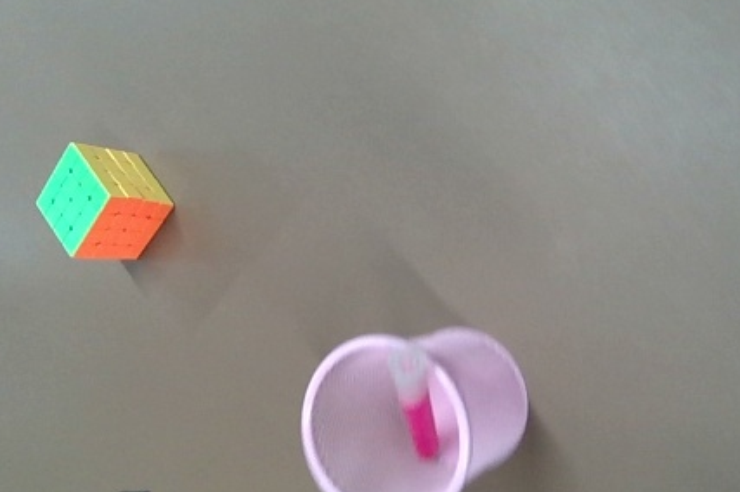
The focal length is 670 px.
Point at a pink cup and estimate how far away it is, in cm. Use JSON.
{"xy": [371, 475], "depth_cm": 35.1}
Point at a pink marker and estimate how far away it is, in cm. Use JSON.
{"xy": [409, 364], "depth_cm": 30.5}
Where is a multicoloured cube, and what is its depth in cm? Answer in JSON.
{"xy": [104, 207], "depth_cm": 45.8}
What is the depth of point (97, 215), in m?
0.460
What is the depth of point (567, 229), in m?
0.362
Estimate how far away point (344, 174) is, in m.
0.430
